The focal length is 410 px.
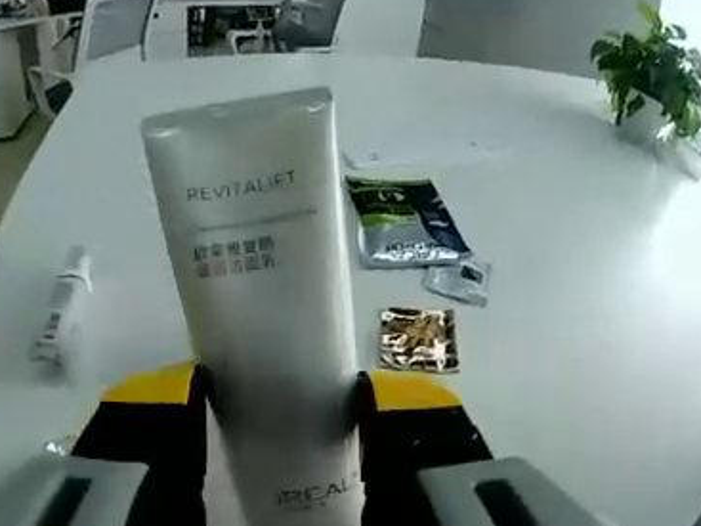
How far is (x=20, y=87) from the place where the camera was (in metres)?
1.703

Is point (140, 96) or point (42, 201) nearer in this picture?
point (42, 201)

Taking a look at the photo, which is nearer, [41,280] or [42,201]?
[41,280]

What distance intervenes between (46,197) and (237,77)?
51.0cm

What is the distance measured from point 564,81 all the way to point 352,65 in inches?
34.16

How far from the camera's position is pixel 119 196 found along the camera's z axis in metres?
0.402

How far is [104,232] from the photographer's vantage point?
355 millimetres

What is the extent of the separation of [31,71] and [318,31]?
1.478m

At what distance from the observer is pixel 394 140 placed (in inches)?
23.51

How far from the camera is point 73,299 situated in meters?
0.260

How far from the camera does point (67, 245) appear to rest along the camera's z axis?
12.99 inches

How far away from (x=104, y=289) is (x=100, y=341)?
0.189ft

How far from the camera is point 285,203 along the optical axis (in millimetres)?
99

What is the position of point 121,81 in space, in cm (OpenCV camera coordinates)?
(-47.9, -37.1, 68.4)

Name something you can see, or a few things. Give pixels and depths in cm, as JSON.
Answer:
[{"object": "smaller white tube", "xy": [60, 308], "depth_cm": 24.8}, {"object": "large white tube", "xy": [264, 303], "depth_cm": 10.1}]

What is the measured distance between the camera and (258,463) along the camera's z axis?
4.25 inches

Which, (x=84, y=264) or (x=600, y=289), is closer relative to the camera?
(x=84, y=264)

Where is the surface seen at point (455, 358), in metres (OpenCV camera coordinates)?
(0.086, 0.079, 0.314)
